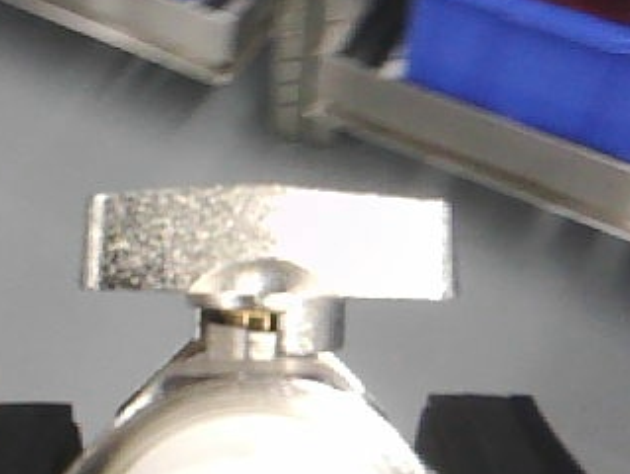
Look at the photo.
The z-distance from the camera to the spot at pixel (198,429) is 10.9 centimetres.
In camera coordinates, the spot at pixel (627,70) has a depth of 109.0 centimetres.
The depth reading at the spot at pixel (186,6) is 133.5 centimetres.
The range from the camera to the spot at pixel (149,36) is 140.4 centimetres.
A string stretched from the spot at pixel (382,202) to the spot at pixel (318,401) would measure 2.9 centimetres.
